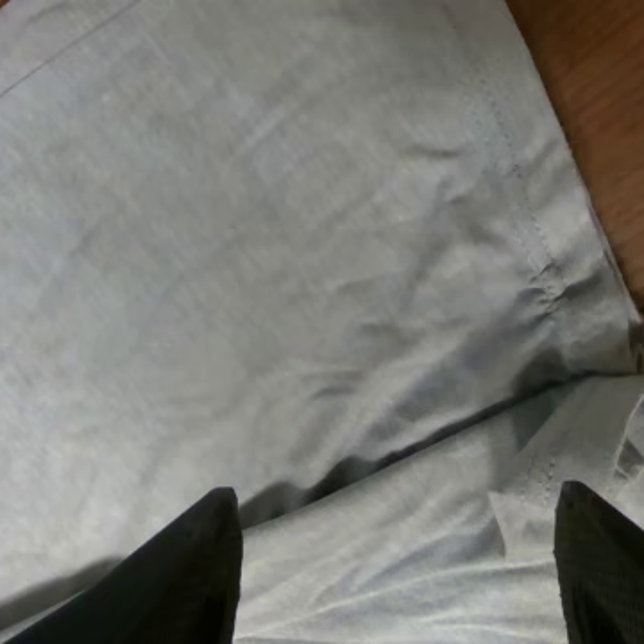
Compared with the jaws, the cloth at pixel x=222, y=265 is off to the left.
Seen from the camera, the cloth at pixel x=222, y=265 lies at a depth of 192 mm.
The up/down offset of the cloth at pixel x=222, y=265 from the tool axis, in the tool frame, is 8 mm up.
